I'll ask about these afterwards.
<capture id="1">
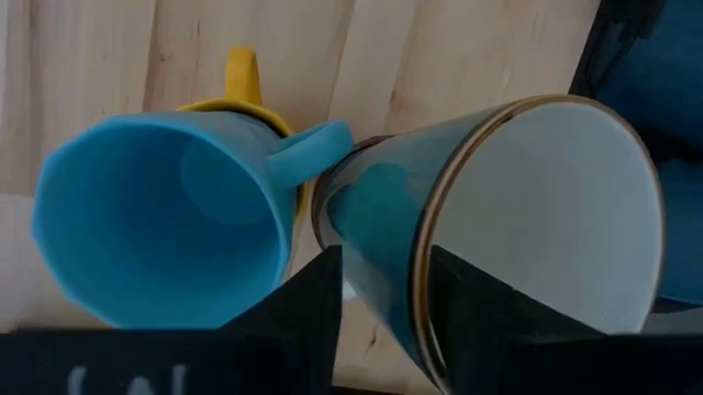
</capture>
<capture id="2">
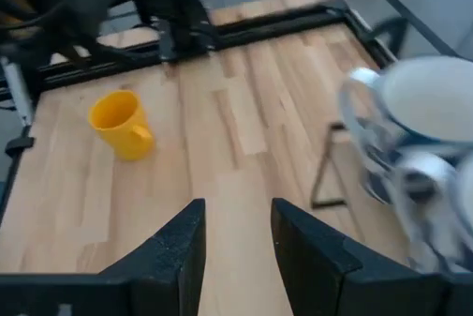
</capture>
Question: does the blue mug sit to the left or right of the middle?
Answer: right

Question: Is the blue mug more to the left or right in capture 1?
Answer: left

